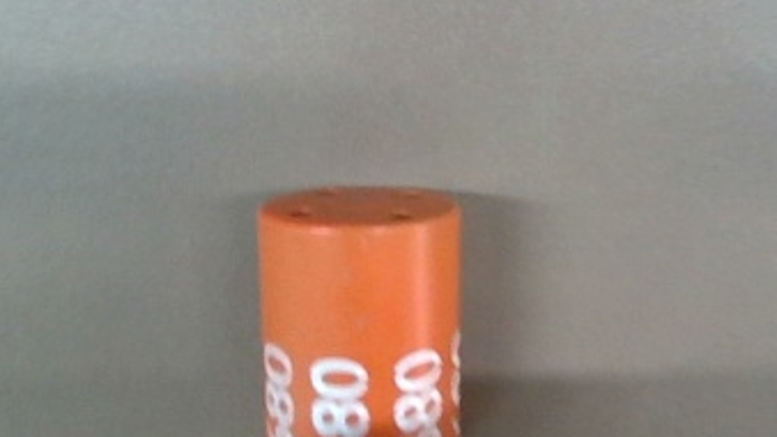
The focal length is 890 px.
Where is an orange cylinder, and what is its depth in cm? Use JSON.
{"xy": [359, 263], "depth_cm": 18.2}
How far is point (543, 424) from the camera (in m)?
0.23
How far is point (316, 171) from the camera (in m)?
0.22
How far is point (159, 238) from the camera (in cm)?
22.2
